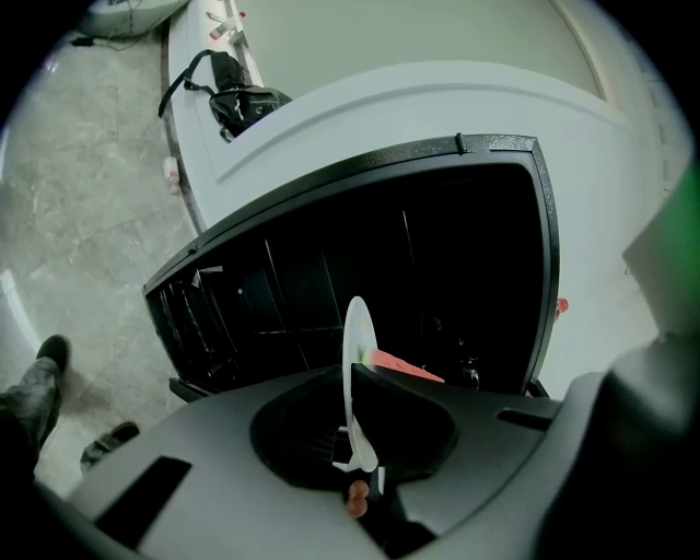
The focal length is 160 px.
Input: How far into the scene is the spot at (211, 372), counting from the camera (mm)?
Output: 425 millimetres
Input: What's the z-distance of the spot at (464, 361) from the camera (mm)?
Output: 233 millimetres
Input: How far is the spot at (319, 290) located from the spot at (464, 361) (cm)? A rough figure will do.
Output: 41 centimetres
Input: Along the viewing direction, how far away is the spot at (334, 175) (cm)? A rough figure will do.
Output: 15 centimetres
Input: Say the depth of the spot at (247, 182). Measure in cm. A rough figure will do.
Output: 50 centimetres
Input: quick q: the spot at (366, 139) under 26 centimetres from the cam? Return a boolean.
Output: false
